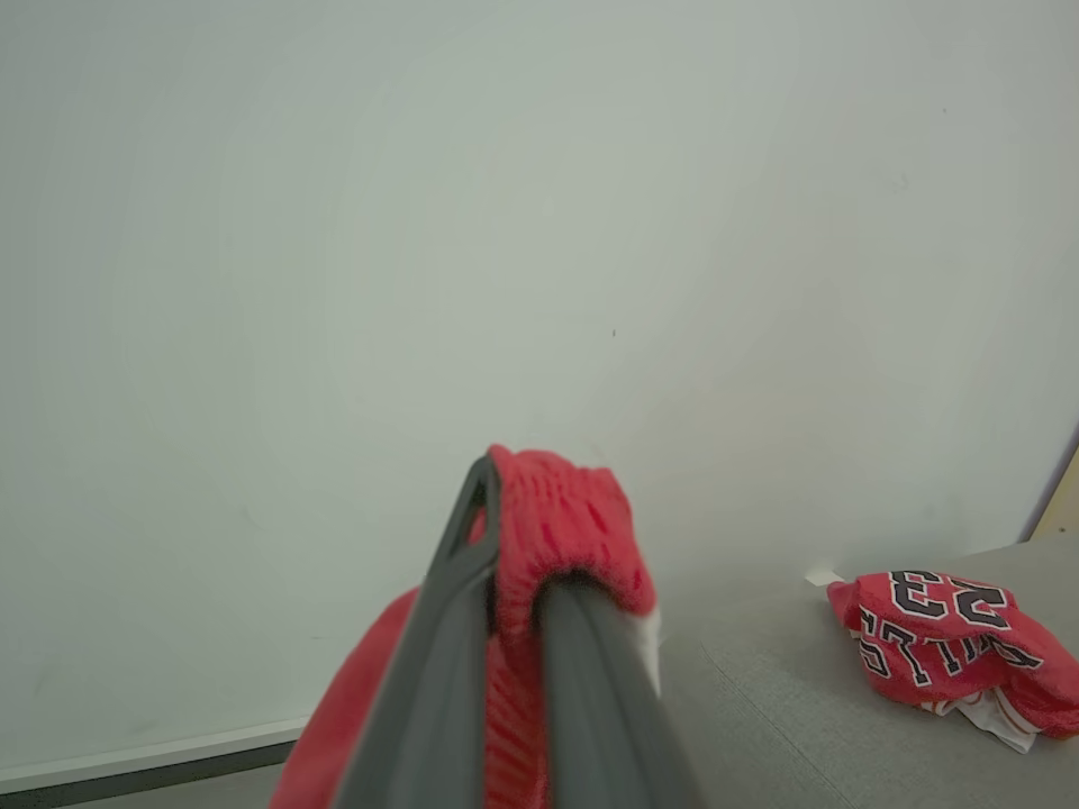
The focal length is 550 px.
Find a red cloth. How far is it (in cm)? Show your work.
Location: (950, 642)
Opposite edges: (951, 700), (977, 582)
Apparent size = √((977 - 951)² + (700 - 582)²) = 121 px
Real size ≈ 10.3 cm
Depth = focal length × real size / apparent size = 550 × 10.3 / 121 = 46.8 cm
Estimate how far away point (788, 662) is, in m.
0.54
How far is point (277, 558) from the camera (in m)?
0.61
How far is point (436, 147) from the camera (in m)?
0.53
